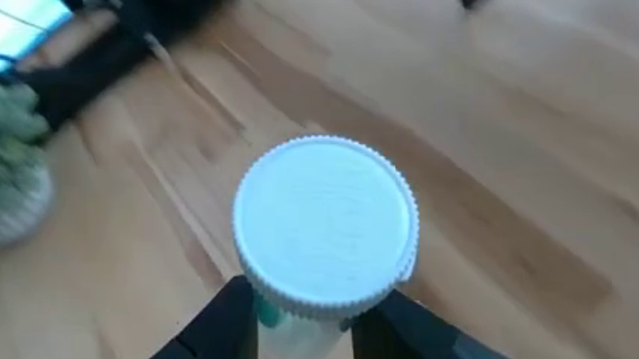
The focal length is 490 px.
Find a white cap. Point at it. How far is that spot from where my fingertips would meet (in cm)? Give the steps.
Where the fingertips would meet: at (307, 293), depth: about 10.9 cm
White cap: at (327, 211), depth: about 7.0 cm
Forward = object depth - fingertip depth = 7.0 - 10.9 = -3.9 cm
Right of the fingertips: about -0.1 cm
Down from the fingertips: about -1.8 cm
Total distance = sqrt(forward^2 + right^2 + down^2) = sqrt((-3.9)^2 + (-0.1)^2 + (-1.8)^2) = 4.3 cm
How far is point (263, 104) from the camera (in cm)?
43.0
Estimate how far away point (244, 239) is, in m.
0.069
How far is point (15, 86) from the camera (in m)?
0.455
